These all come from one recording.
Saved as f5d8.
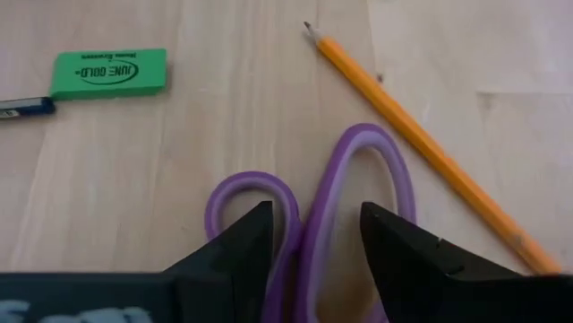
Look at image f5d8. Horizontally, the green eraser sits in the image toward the left.
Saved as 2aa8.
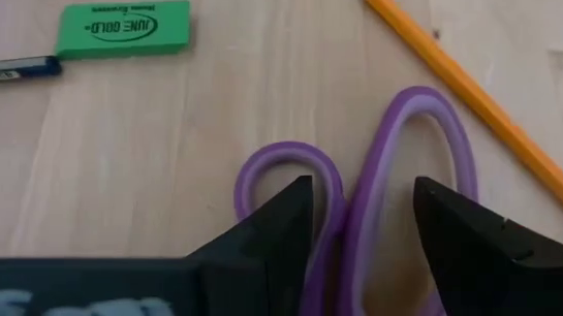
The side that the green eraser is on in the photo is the left.
